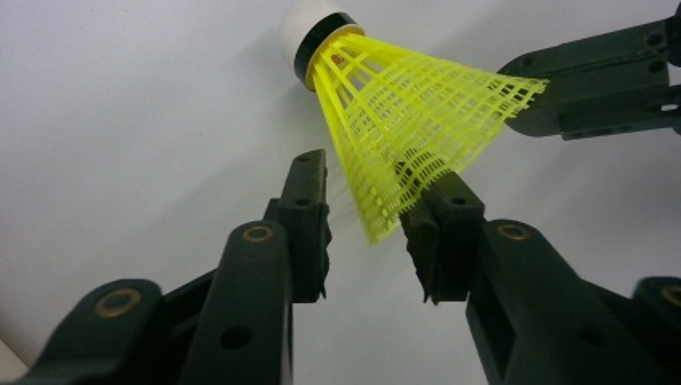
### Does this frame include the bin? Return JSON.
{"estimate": false}

